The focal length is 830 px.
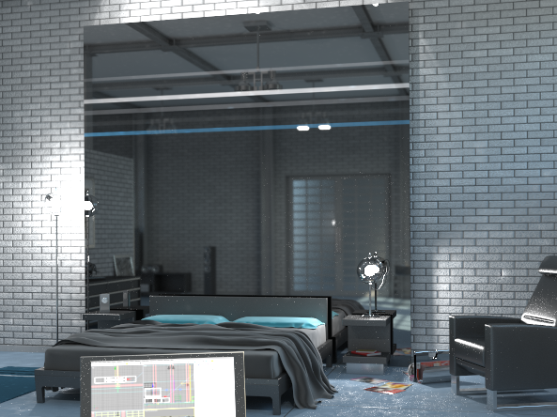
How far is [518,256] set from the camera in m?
7.90

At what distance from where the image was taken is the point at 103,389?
1.88 metres

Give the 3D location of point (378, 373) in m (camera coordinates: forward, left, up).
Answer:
(7.55, -0.90, -1.50)

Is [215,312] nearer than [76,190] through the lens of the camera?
Yes

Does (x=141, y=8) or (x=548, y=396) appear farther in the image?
(x=141, y=8)

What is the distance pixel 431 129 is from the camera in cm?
812

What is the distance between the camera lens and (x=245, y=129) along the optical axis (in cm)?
839

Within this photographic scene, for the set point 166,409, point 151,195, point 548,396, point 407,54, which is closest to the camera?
point 166,409

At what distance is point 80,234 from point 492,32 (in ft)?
15.4

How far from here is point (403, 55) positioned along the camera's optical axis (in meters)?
8.05

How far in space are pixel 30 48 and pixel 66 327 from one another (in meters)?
3.08

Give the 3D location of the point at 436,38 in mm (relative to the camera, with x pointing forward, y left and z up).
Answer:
(8136, -1520, 1643)

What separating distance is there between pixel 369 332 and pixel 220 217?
1893 mm

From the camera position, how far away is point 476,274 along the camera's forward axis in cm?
798

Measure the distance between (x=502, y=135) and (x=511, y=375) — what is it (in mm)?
2768

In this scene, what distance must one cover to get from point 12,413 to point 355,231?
3.67 metres

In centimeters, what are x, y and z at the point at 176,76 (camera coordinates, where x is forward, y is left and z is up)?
(858, 105, 136)

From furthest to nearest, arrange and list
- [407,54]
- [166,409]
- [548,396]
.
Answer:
[407,54], [548,396], [166,409]

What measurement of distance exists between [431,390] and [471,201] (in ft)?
6.74

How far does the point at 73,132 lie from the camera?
8991mm

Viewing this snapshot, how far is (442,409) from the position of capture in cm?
604

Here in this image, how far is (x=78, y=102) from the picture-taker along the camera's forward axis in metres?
8.98

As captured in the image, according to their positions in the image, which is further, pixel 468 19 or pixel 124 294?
pixel 124 294
